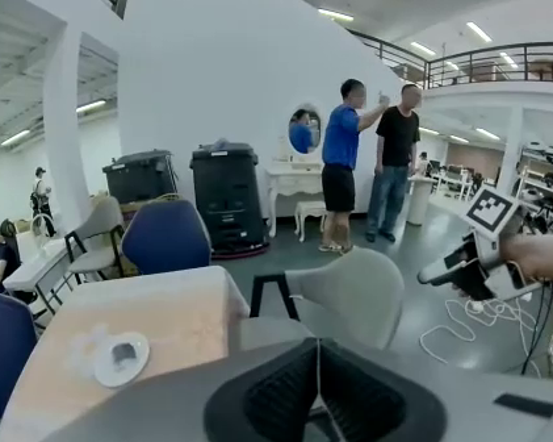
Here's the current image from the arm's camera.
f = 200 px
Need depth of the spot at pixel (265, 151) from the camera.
It's 237.6 centimetres away.
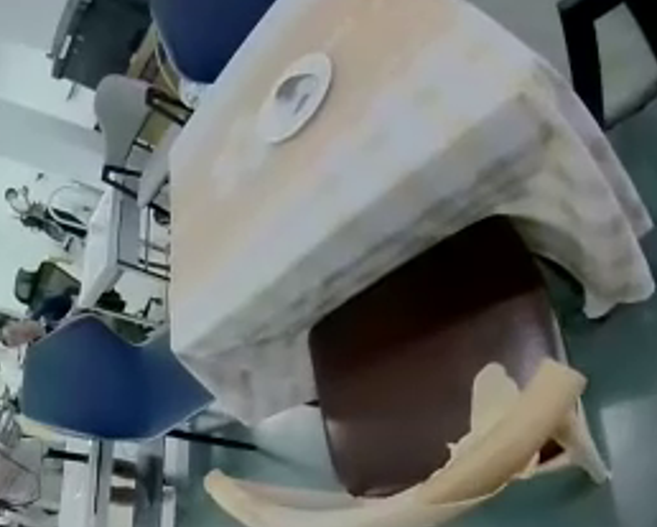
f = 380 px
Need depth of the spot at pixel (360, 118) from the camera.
It's 51.6 centimetres away.
